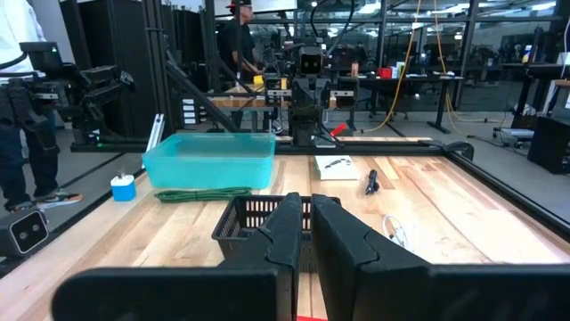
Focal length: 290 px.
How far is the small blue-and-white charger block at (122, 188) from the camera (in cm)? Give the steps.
Real size ≈ 4.4 cm
Endpoints: (121, 176), (124, 200)
Apparent size = √((124 − 121)² + (200 − 176)²) = 24 px
Depth = focal length × real size / apparent size = 290 × 4.4 / 24 = 53.2 cm
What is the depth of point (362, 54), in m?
3.66
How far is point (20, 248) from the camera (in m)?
0.36
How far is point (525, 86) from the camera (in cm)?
339.9
